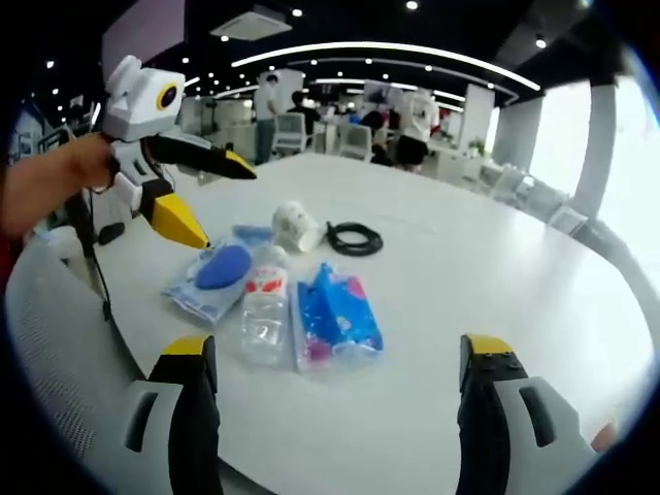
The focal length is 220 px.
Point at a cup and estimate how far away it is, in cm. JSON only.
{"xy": [294, 226], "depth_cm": 37.9}
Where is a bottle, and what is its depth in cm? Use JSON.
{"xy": [264, 325], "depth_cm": 21.3}
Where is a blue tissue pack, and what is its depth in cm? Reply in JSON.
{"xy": [335, 332], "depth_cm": 21.3}
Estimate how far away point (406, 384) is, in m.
0.199
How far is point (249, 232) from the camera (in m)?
0.391
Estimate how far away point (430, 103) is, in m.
2.015
